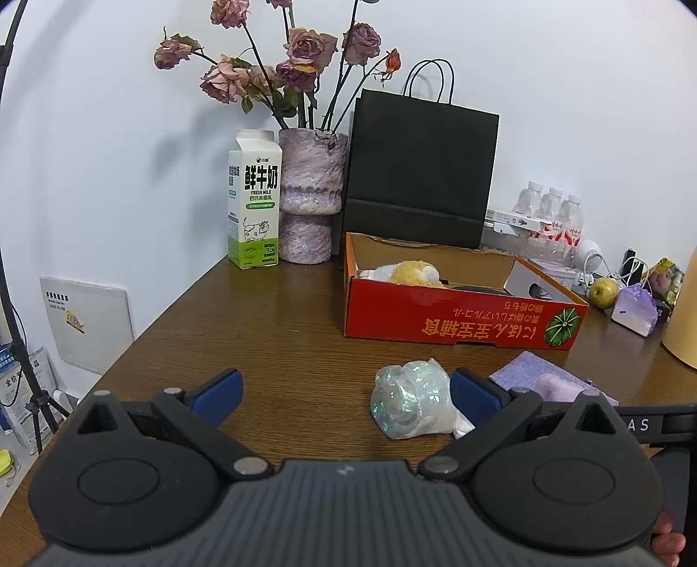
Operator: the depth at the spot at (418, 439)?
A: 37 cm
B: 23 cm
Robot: B
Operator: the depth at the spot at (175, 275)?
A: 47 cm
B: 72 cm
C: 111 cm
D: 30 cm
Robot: B
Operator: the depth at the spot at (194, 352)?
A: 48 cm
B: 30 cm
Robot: B
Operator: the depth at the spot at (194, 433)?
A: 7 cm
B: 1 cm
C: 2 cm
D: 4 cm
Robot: A
